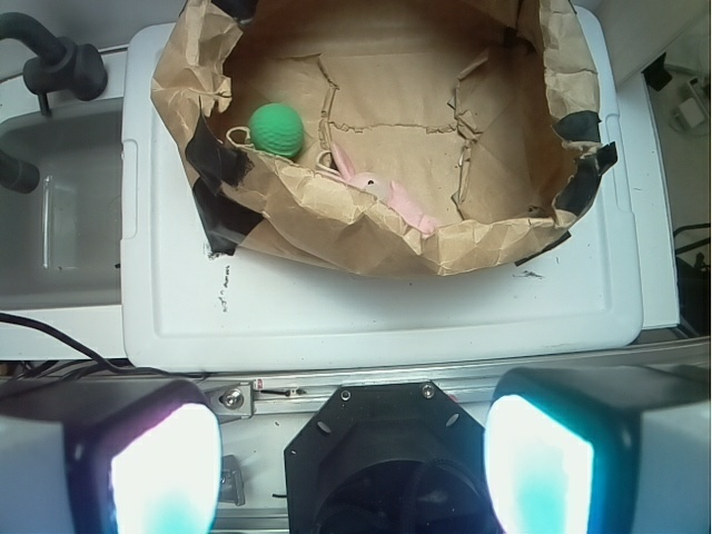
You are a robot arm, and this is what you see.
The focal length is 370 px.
Query: Measure the point at (x=365, y=99) to the point at (x=397, y=60), straight line.
(A) 1 cm (B) 4 cm (C) 3 cm (D) 2 cm
Result: (B)
Query: What's the 3D distance the point at (x=407, y=78) to the point at (x=438, y=112)?
(A) 6 cm (B) 4 cm (C) 9 cm
Result: (B)
Query: Depth to the point at (x=413, y=77), please.
(A) 27 cm (B) 65 cm (C) 42 cm
Result: (A)
Query: Estimate how far from the lens the point at (x=397, y=60) is.
(A) 27 cm (B) 15 cm (C) 4 cm (D) 8 cm
Result: (A)
